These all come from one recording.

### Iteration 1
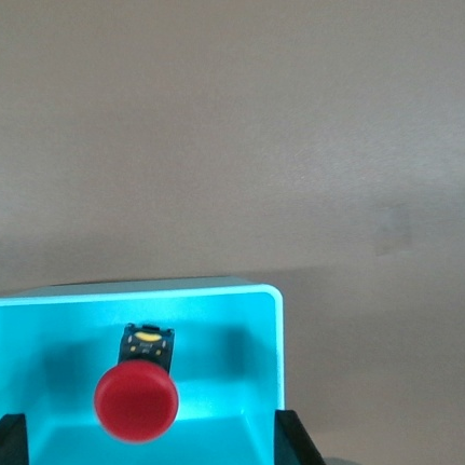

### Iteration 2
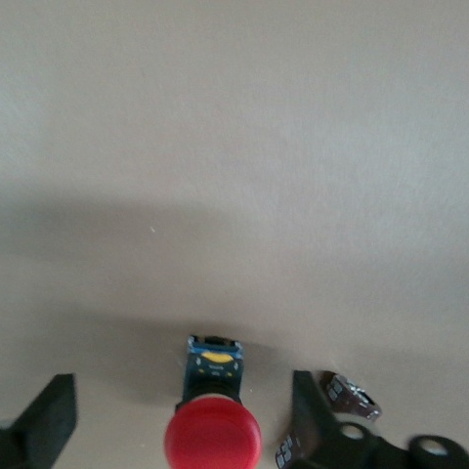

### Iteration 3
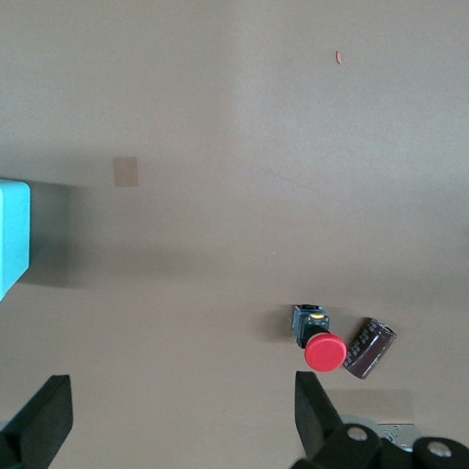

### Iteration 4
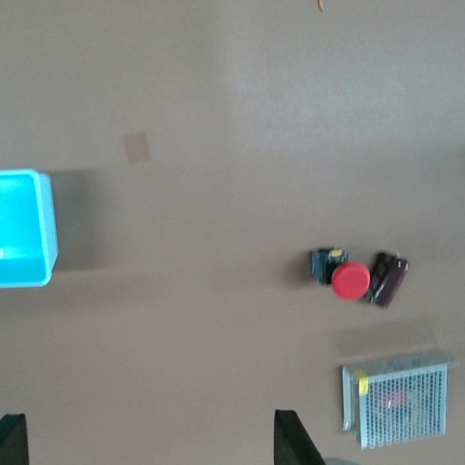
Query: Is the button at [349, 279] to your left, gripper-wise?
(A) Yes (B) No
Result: B
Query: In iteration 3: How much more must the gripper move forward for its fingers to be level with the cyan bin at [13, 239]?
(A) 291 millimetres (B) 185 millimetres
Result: B
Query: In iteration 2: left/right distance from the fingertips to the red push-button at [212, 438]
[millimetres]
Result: 12 millimetres right
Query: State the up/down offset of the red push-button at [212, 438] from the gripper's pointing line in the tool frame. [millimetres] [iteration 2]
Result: 12 millimetres down
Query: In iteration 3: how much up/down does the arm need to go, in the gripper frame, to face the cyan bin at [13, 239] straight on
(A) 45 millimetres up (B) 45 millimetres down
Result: A
